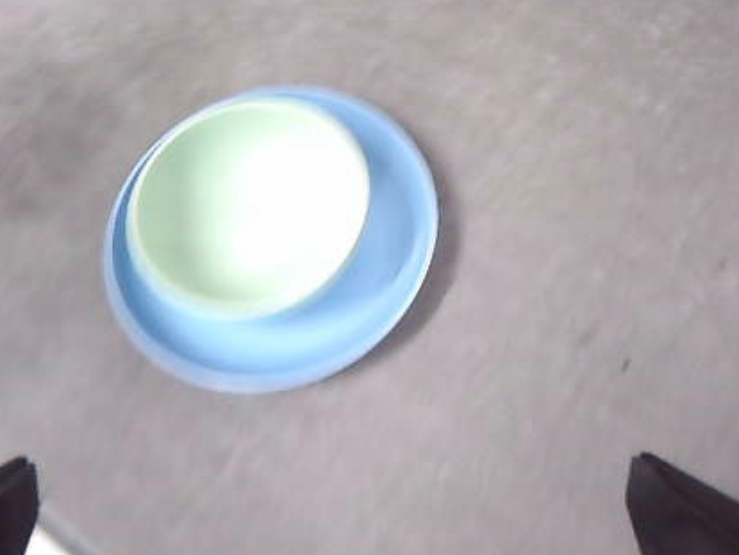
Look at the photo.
width (the green bowl): 13.5 cm
